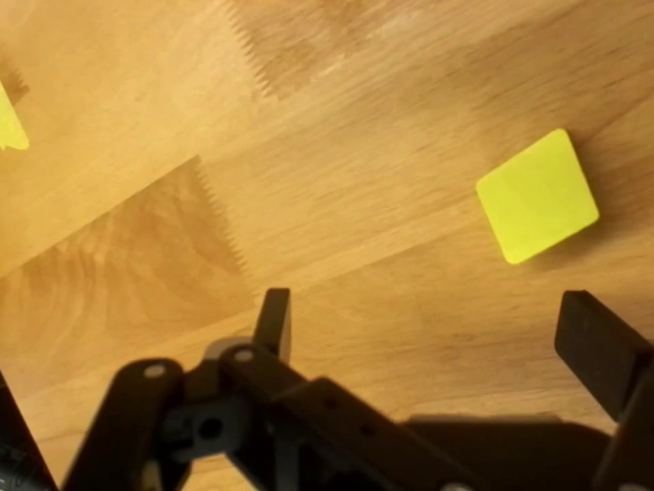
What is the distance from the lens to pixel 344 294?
0.219 m

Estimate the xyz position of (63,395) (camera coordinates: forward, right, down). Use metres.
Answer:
(0.323, -0.170, 0.097)

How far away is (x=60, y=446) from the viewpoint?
338mm

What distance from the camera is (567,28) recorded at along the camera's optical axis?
162 millimetres

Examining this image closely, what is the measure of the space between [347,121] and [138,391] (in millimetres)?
136

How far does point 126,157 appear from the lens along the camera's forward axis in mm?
256

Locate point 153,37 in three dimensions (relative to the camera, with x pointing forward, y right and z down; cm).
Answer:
(23.3, -8.0, -9.6)

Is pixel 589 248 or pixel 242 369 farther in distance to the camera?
pixel 589 248

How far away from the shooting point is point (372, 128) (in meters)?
0.197

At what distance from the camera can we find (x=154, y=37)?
0.762 ft

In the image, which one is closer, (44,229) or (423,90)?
(423,90)

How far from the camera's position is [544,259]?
181mm

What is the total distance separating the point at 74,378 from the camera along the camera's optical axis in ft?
1.033

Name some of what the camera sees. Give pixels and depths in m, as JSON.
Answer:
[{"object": "yellow block", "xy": [538, 197], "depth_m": 0.147}]

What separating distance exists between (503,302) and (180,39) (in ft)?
0.588

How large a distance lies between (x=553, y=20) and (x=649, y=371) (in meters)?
0.116

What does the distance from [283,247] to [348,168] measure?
1.90 inches

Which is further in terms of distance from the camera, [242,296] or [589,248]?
[242,296]
